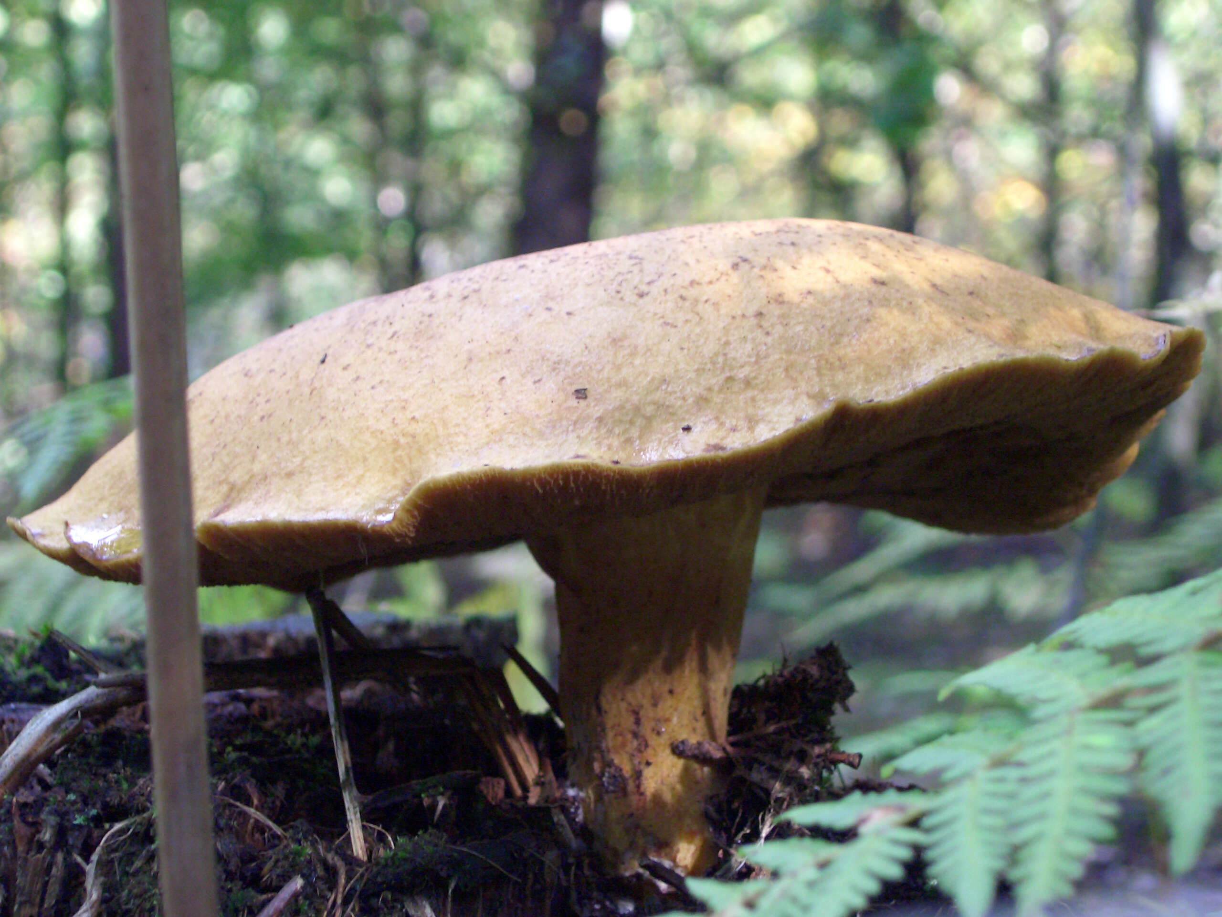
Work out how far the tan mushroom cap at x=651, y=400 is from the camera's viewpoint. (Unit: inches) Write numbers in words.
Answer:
four inches
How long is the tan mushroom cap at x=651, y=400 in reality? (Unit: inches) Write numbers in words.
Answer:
five inches
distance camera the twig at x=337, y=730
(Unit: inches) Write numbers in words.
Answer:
five inches
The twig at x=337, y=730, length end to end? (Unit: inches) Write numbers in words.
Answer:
one inch
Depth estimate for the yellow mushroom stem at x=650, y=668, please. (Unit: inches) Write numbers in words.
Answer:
five inches
